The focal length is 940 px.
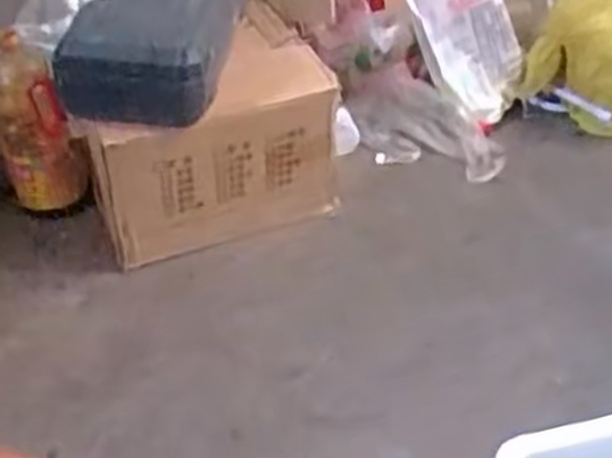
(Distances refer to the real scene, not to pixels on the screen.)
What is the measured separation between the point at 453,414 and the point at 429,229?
37.3 cm

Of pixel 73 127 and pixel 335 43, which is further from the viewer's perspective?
pixel 335 43

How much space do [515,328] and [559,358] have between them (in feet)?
0.259

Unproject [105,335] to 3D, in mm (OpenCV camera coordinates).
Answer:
(-273, 145, 1257)

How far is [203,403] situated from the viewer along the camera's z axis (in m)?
1.199

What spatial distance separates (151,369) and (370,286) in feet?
1.048

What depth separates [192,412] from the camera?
1.190 meters

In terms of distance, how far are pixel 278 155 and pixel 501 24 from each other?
43.3cm

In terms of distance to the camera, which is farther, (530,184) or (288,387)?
(530,184)

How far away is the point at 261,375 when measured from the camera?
1220mm

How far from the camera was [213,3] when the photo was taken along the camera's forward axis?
3.844ft

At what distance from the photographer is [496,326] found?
125.5 centimetres

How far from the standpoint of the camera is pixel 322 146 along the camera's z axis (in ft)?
4.201

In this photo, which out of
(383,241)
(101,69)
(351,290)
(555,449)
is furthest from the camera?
(383,241)

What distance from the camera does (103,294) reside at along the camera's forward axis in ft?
4.237

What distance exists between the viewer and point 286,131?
49.06 inches

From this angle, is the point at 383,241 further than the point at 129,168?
Yes

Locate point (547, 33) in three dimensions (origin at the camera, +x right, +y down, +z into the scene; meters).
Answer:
(0.366, -0.296, 1.452)

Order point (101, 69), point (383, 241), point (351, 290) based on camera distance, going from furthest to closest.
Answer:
1. point (383, 241)
2. point (351, 290)
3. point (101, 69)

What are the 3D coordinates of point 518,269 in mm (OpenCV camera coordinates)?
(295, 57, 1313)

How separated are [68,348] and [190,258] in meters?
0.207

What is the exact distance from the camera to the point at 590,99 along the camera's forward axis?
1.488 m

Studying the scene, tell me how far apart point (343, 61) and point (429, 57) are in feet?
0.493
